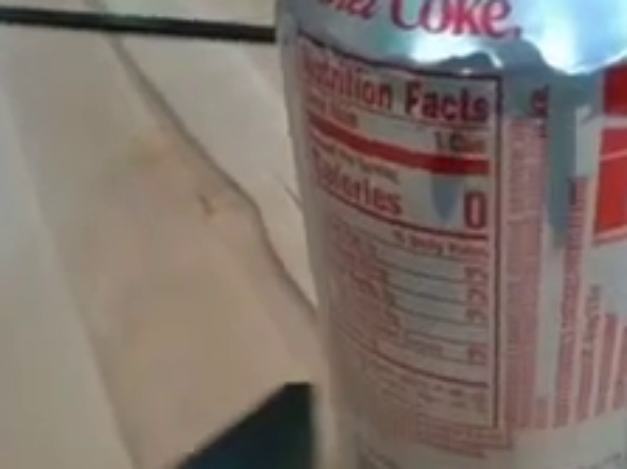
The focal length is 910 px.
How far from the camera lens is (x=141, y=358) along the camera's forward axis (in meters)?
0.23

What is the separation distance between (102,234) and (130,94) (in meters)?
0.09

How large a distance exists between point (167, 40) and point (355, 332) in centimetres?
26.3

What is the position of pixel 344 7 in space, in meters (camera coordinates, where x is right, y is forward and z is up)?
(0.004, 0.109, 0.027)

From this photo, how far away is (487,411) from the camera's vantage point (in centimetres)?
13.1

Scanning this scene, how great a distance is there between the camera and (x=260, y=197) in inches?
10.97

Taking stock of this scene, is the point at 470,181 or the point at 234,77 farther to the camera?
the point at 234,77

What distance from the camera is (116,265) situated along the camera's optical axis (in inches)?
10.25

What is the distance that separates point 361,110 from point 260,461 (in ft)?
0.15

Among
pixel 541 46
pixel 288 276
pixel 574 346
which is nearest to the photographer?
pixel 541 46

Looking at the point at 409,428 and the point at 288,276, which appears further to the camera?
the point at 288,276

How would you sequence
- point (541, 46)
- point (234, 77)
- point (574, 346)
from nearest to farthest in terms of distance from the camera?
point (541, 46) → point (574, 346) → point (234, 77)

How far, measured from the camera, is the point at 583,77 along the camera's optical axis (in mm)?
104

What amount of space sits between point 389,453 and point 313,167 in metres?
0.05

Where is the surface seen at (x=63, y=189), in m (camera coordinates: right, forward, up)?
(-0.077, 0.297, 0.014)

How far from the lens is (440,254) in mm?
119

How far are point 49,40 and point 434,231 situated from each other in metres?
0.31

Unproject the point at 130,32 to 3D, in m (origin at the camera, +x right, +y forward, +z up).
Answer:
(-0.073, 0.387, 0.082)

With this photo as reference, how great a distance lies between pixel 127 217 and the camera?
0.28 metres

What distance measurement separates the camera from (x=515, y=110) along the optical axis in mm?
106

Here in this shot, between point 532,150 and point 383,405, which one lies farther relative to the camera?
point 383,405

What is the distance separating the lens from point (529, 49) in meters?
0.10
